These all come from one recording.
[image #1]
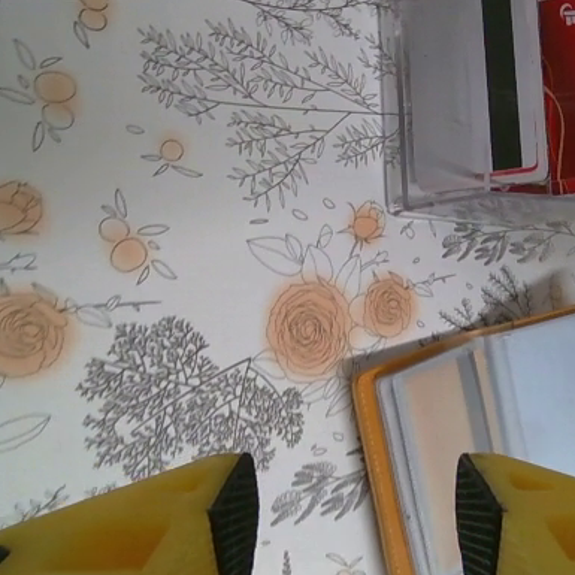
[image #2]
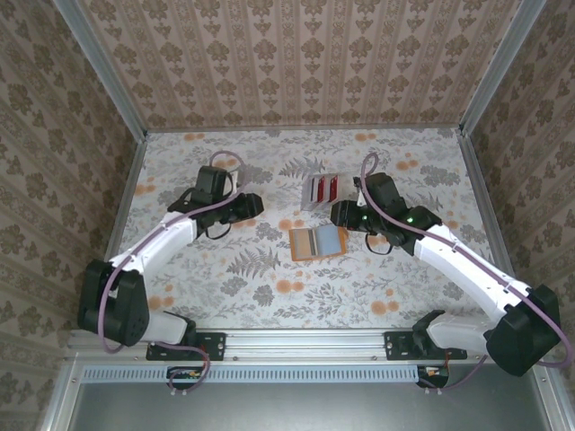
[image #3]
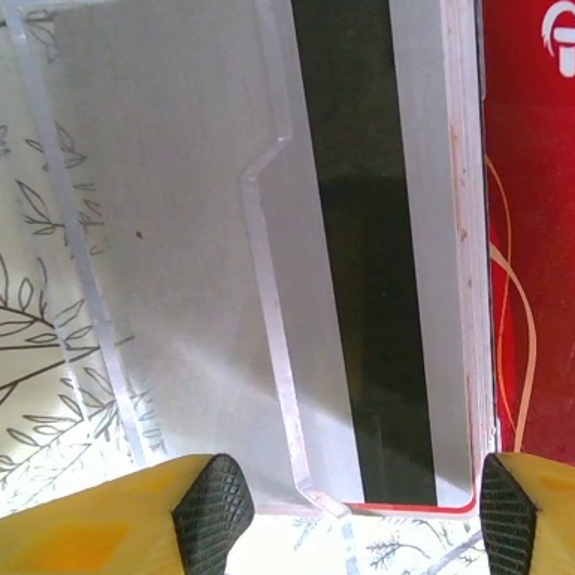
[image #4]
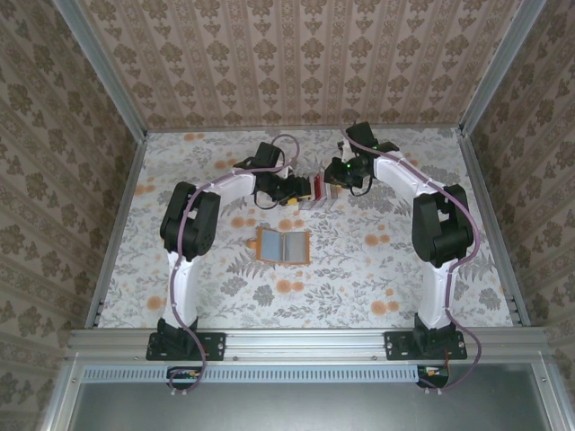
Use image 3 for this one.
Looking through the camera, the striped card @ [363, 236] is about 83 mm away.
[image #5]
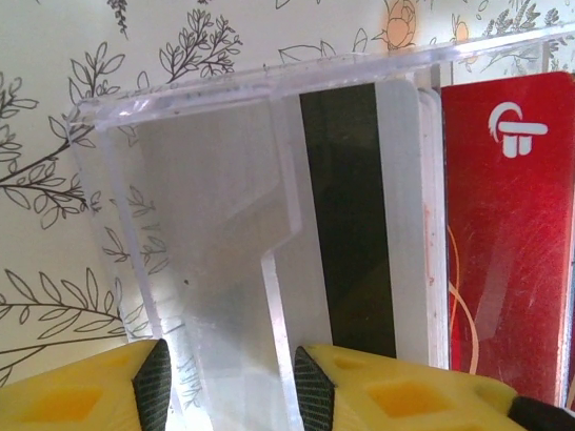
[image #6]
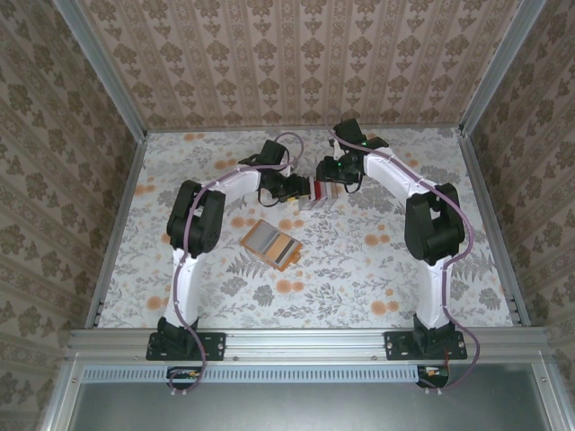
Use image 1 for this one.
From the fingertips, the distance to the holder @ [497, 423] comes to 203 mm.
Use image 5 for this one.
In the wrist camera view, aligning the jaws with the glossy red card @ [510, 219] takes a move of 52 mm to the right and 34 mm up.
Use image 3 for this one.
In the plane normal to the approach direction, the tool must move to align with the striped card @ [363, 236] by 1 mm to the right and 39 mm up.
